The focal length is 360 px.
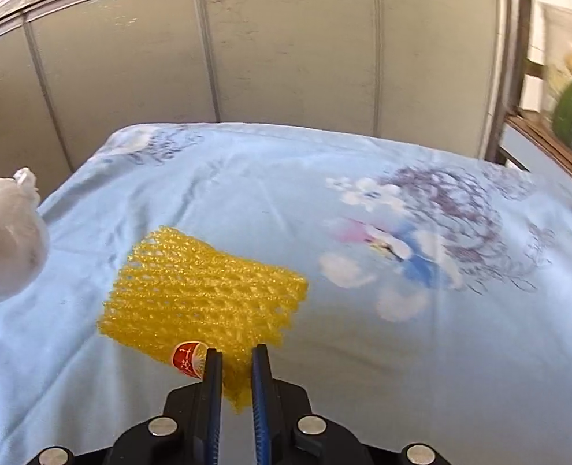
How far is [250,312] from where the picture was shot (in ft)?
0.414

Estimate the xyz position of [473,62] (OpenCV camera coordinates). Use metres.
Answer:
(0.525, -0.470, 0.795)

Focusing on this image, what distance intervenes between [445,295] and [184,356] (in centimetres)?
16.6

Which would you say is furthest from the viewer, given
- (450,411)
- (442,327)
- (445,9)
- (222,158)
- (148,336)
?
(445,9)

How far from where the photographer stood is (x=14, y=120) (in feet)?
2.186

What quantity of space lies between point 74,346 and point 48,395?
0.036 metres

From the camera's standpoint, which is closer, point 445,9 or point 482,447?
point 482,447

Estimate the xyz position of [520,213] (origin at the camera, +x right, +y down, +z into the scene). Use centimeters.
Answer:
(20.6, -2.1, 26.1)

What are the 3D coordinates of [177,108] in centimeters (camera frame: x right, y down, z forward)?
(-24.3, -29.3, 76.8)

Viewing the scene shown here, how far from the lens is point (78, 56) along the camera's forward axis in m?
0.629

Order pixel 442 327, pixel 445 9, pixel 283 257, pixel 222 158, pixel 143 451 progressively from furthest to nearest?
pixel 445 9, pixel 222 158, pixel 283 257, pixel 442 327, pixel 143 451

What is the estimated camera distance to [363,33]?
28.66 inches

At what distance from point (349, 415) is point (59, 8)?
873mm

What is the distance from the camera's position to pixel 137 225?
0.269 metres

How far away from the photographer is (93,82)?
678mm

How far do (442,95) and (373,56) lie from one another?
23.3 centimetres

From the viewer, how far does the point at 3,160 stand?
0.720m

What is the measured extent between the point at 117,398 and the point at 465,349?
0.637 feet

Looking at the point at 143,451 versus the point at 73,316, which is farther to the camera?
the point at 73,316

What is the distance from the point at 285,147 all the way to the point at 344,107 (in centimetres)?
56.6

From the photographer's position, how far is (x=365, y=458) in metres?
0.063

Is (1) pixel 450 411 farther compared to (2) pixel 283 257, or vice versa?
(2) pixel 283 257

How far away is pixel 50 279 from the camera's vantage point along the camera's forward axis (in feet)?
0.733
